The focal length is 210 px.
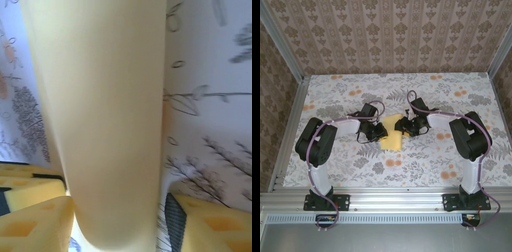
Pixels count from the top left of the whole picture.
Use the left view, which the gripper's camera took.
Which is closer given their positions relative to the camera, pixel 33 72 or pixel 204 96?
pixel 204 96

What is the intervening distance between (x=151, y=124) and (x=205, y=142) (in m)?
0.02

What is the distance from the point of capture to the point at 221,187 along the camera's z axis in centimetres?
7.7

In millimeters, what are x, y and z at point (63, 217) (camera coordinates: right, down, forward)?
(-24, 35, 76)

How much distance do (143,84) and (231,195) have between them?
52 mm

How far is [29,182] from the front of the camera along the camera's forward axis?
0.13 meters

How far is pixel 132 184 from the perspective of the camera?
0.09 m

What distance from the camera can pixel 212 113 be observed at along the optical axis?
0.230ft

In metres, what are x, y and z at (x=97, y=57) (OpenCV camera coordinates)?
(-0.010, -0.025, 0.073)

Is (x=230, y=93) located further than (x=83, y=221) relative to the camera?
No

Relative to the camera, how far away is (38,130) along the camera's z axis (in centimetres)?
15.5

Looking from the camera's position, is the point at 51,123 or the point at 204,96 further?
the point at 51,123

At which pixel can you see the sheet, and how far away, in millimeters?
(107, 105), 79 millimeters

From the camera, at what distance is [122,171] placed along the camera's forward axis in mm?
89

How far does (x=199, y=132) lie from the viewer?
75 mm

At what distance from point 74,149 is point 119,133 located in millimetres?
26

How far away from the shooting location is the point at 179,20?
0.219 feet
